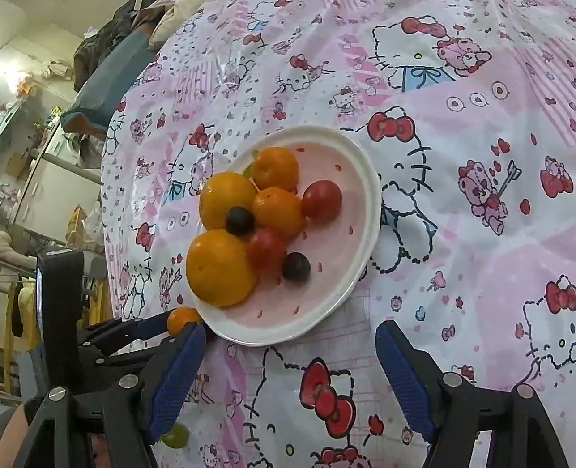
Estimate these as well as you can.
> How far is the spot at (298, 176) located from the spot at (219, 306), in inches? Round it. Reply in plain English.
About 5 inches apart.
> Distance between the spot at (134, 83) and the spot at (142, 81) please
(Unit: inches) Round it. Reply in plain English.
1 inch
> What's the straight distance from the spot at (87, 370) over to the spot at (511, 216), in inches? Round it. Reply in plain English.
roughly 12 inches
